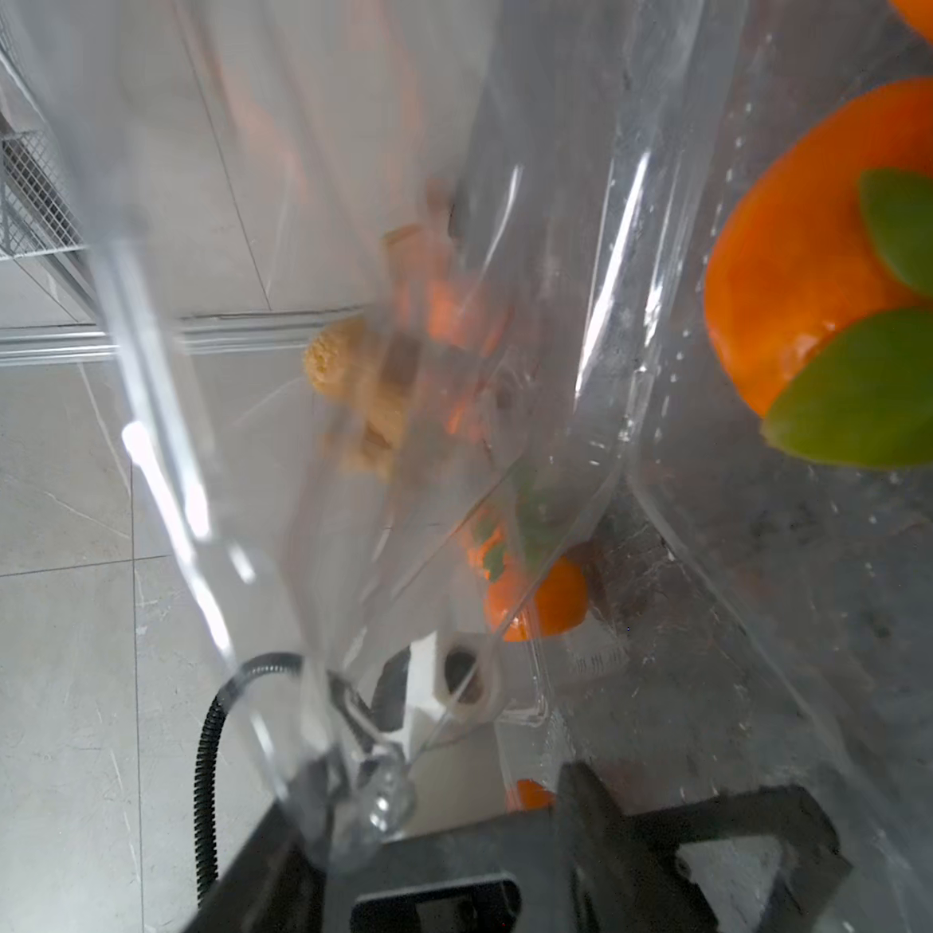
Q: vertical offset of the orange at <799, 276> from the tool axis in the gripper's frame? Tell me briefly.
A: Moving 8 cm up aligns it.
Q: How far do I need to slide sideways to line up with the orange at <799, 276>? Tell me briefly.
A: Roughly 6 cm to the right.
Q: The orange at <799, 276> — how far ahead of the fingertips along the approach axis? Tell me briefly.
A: Still 3 cm.
